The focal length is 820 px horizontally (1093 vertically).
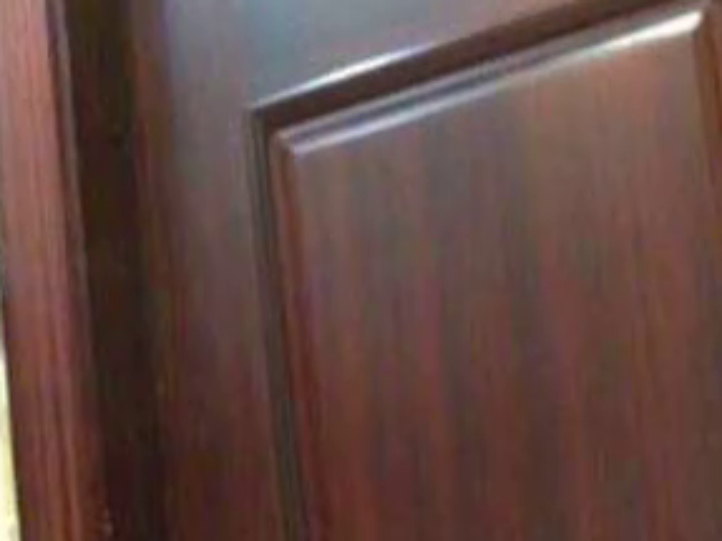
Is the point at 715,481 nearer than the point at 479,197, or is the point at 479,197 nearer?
the point at 715,481

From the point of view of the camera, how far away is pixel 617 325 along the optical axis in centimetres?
67.1

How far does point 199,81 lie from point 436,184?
0.825ft

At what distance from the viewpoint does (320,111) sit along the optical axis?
77.6cm

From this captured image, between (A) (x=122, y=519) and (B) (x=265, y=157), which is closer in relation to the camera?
(A) (x=122, y=519)

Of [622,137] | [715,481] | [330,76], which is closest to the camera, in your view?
[715,481]

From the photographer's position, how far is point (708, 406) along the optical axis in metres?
0.64

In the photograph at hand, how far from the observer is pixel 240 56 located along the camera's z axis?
0.81 metres

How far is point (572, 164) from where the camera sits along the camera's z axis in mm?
697

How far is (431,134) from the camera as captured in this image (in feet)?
2.43

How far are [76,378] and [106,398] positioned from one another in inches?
1.23

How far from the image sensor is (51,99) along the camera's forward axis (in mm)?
737

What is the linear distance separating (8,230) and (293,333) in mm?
255

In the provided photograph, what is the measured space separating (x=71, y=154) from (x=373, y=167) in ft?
0.87

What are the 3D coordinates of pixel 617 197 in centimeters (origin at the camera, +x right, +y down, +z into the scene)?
(21.5, -4.5, 68.2)

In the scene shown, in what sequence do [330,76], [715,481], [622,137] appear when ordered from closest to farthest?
[715,481]
[622,137]
[330,76]

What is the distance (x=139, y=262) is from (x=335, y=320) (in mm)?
199

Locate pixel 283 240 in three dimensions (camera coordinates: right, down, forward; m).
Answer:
(-0.072, -0.020, 0.774)

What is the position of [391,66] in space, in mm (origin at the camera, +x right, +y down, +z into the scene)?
(28, -138, 758)

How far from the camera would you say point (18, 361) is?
2.334 feet

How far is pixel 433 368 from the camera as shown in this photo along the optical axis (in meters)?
0.72

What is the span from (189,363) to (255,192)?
0.451 feet
